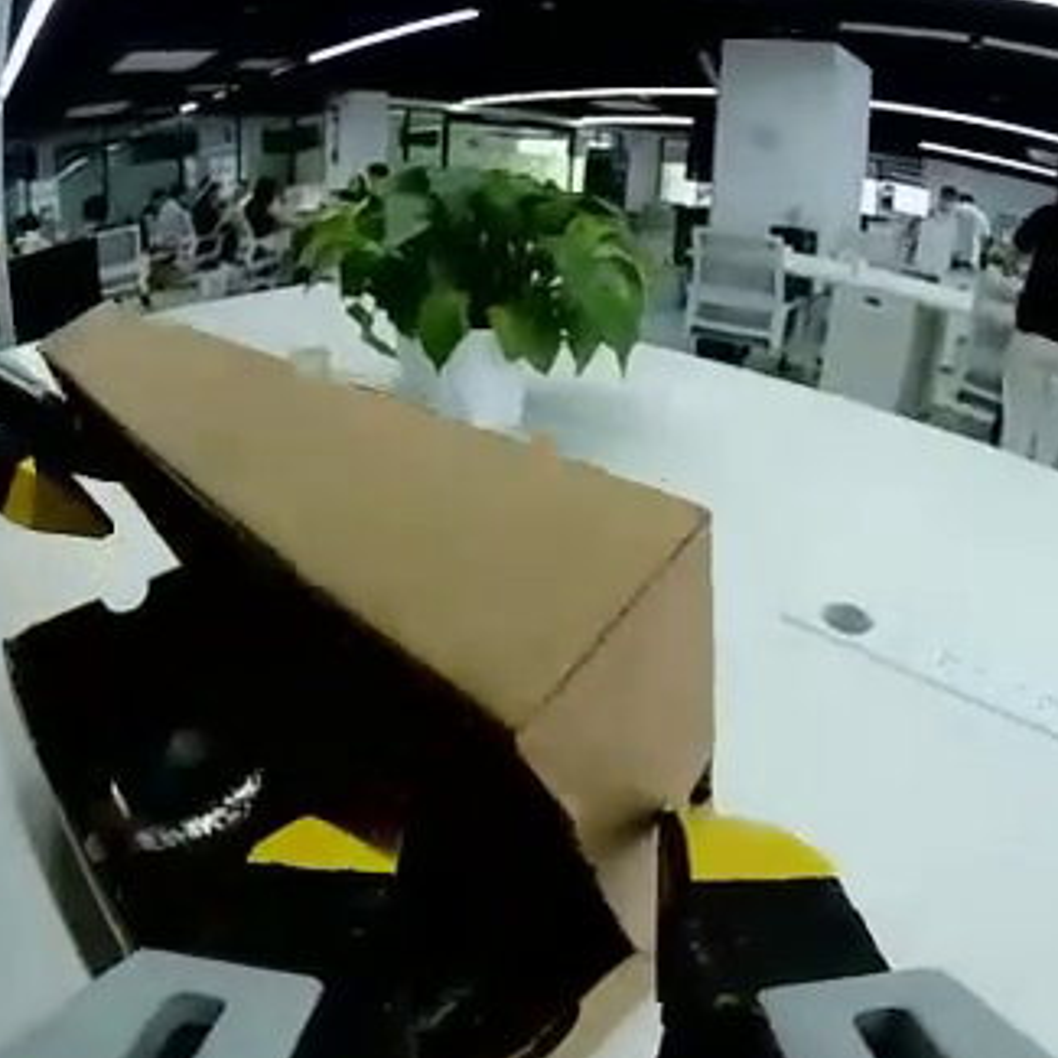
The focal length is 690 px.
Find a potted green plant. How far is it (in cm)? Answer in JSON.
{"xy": [493, 268], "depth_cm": 62.5}
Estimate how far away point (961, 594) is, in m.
0.495
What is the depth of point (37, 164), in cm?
441.5
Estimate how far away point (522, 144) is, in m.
5.694
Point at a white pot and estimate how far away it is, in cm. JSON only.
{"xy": [480, 389], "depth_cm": 71.6}
